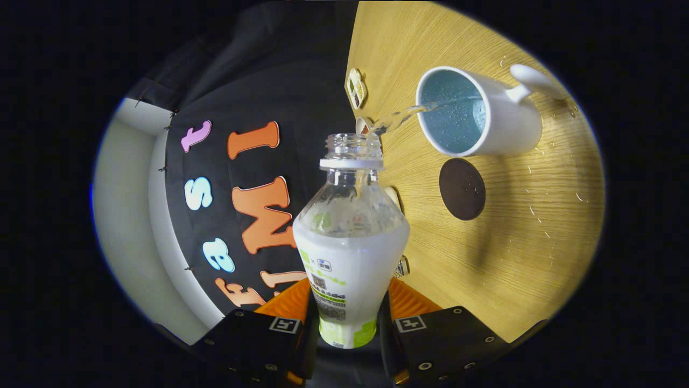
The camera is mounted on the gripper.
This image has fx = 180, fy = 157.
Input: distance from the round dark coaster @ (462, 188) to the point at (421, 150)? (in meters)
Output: approximately 0.115 m
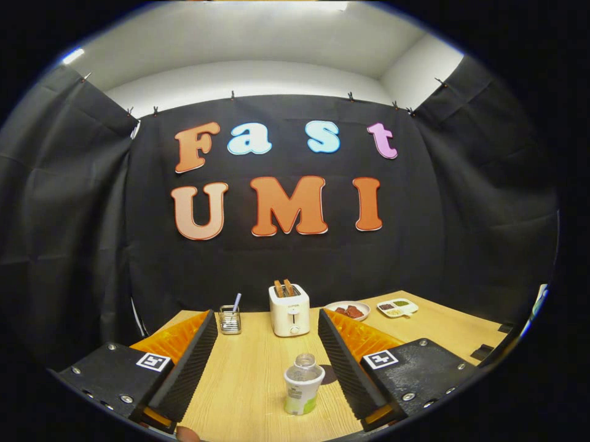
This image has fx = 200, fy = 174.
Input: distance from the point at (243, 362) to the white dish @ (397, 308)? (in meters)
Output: approximately 0.573 m
